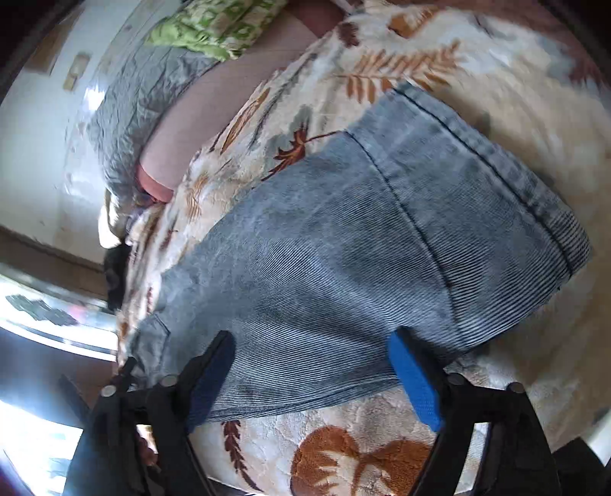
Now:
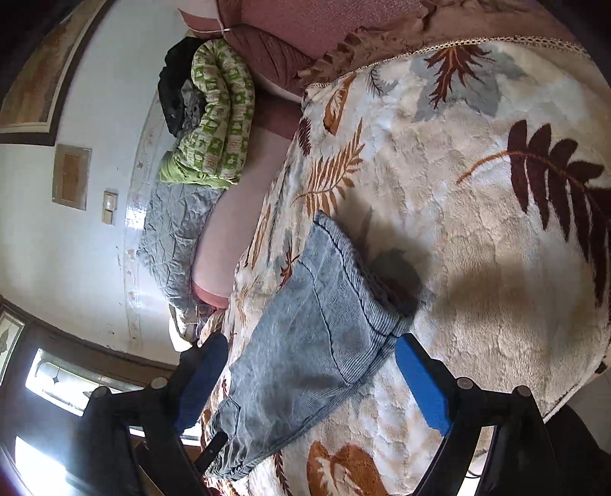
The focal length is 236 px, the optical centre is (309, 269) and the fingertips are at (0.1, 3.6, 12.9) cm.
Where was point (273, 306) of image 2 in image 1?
[265, 189]
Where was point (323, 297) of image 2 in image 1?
[412, 186]
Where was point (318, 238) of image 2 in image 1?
[396, 110]
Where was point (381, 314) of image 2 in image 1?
[583, 238]
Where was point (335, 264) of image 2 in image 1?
[438, 147]
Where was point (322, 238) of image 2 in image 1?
[403, 113]
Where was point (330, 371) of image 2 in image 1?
[423, 317]
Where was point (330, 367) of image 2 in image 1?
[429, 310]
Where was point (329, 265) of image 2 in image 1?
[420, 146]
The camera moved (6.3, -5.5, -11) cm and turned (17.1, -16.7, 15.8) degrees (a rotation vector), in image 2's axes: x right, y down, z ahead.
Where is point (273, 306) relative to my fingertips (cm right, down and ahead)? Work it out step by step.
In image 1: (265, 189)
Lens distortion: small
Corrected for the turn = (265, 189) rotated by (-17.1, 16.7, -15.8) degrees = (325, 267)
Parallax in x = 325 - 273 = 52 px
Pixels from centre = 325 - 309 = 16 px
Depth = (focal length × move right - pixels from centre × move ahead) / parallax = (236 × 6.3 - 16 × (-11)) / 52 = (1486.8 - (-176)) / 52 = 1662.8 / 52 = 32.0 cm
Right of the camera ≈ -5.0 cm
Down from the camera ≈ 5.2 cm
Offset = (right, down, depth) - fingertips = (-5.0, 5.2, 32.0) - (0.1, 3.6, 12.9) = (-5.1, 1.6, 19.1) cm
Is that point where the fingertips would close? no
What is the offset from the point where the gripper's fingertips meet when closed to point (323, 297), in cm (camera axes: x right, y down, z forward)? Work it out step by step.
In image 1: (412, 186)
Lens distortion: large, but it mostly cancels out here
Corrected for the turn = (412, 186) rotated by (-17.1, 16.7, -15.8) degrees = (473, 215)
Parallax in x = 473 - 323 = 150 px
Pixels from centre = 473 - 309 = 164 px
Depth = (focal length × move right - pixels from centre × move ahead) / parallax = (236 × 6.3 - 164 × (-11)) / 150 = (1486.8 - (-1804)) / 150 = 3290.8 / 150 = 21.9 cm
Right of the camera = (x - centre x) × depth / focal length = (323 - 309) × 21.9 / 236 = 1.3 cm
Down from the camera = (y - centre y) × depth / focal length = (297 - 269) × 21.9 / 236 = 2.6 cm
Offset = (right, down, depth) - fingertips = (1.3, 2.6, 21.9) - (0.1, 3.6, 12.9) = (1.2, -1.0, 9.0) cm
Is that point where the fingertips would close? no
